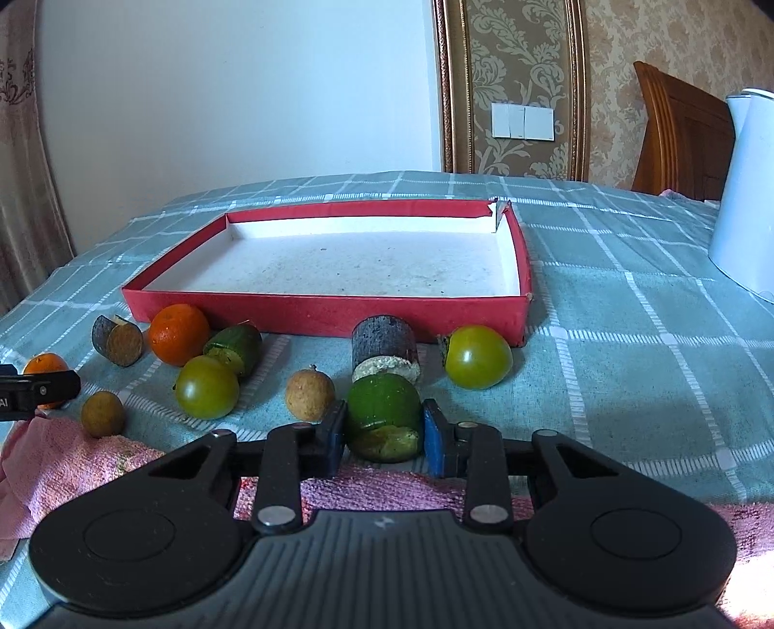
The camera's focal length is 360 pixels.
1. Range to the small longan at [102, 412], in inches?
It's roughly 5.9 in from the lens.
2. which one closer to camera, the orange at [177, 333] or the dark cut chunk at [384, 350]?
That's the dark cut chunk.
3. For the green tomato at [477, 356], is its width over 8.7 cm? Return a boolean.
false
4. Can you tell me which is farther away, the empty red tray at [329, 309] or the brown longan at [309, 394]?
I'd go with the empty red tray.
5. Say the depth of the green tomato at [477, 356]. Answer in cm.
I'd estimate 16.9 cm.
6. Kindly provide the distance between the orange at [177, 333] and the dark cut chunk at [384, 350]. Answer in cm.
That's roughly 13.4 cm.
